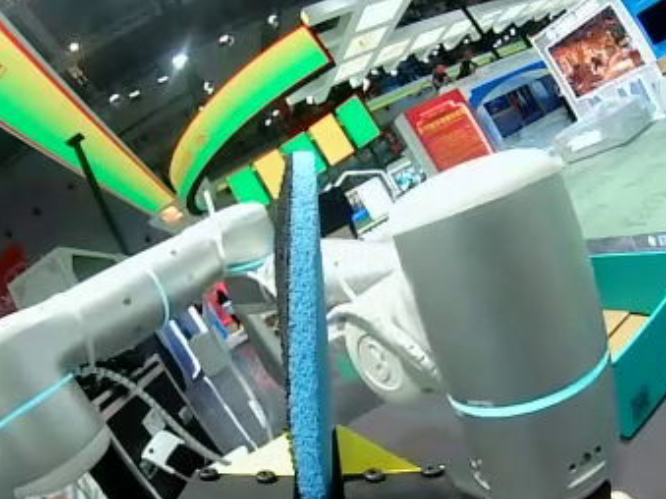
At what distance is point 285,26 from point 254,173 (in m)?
2.994

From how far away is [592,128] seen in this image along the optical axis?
5352 mm

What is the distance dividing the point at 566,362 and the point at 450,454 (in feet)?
1.980

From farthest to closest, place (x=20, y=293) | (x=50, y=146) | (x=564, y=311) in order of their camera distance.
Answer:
(x=50, y=146) → (x=20, y=293) → (x=564, y=311)

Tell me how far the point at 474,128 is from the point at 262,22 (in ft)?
14.704

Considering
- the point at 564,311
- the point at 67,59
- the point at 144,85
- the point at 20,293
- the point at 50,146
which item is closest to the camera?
the point at 564,311

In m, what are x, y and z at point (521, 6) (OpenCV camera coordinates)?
(4.432, -5.765, 7.880)

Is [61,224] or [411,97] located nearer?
[61,224]

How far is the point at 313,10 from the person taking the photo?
6936 mm

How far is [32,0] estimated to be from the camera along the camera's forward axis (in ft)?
12.717

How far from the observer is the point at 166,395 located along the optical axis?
8.049 feet

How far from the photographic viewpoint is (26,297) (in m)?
4.213

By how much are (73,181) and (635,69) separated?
10146 millimetres

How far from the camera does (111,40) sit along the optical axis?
17.679ft

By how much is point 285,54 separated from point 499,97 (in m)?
4.284

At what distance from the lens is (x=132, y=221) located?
774.9cm

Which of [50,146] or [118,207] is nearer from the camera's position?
[50,146]

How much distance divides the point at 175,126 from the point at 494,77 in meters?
6.548

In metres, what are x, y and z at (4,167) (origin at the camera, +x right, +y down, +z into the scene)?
(-6.439, -1.760, 6.267)

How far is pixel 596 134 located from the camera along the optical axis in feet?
17.414

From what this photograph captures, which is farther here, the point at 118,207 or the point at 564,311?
the point at 118,207

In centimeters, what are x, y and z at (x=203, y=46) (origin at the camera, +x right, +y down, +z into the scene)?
(-228.4, -370.0, 662.8)

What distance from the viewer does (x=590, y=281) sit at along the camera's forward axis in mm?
174
